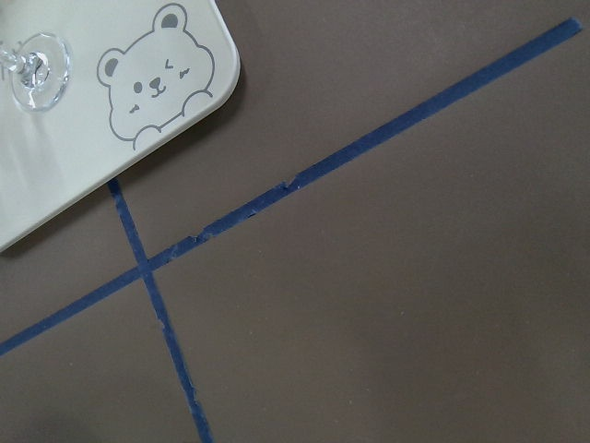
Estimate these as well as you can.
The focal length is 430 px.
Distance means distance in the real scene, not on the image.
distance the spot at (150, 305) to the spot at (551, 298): 269mm.
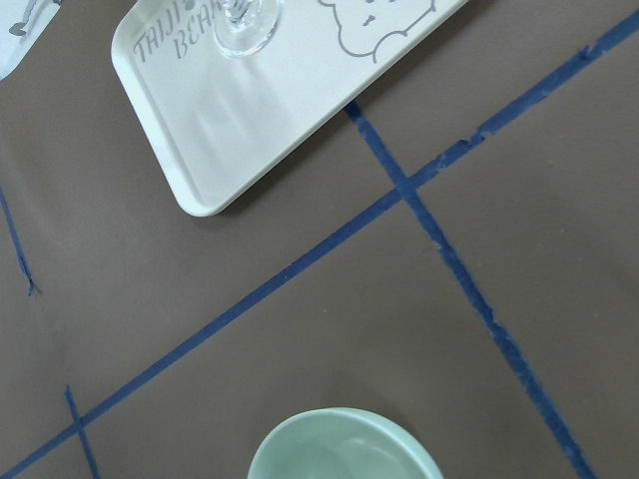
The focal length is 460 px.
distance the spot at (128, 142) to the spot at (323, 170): 217mm.
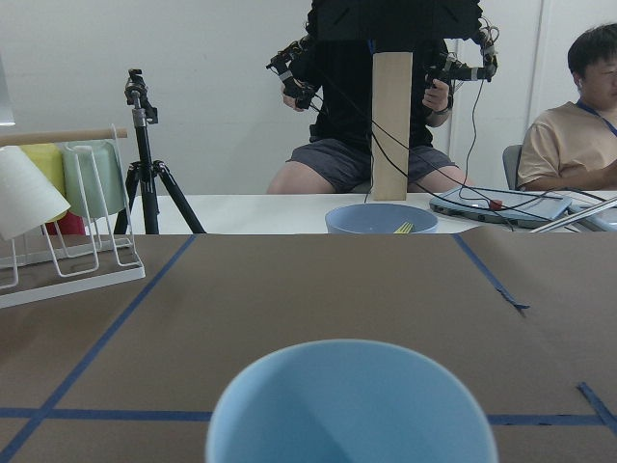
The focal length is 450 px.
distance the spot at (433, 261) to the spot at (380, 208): 294mm.
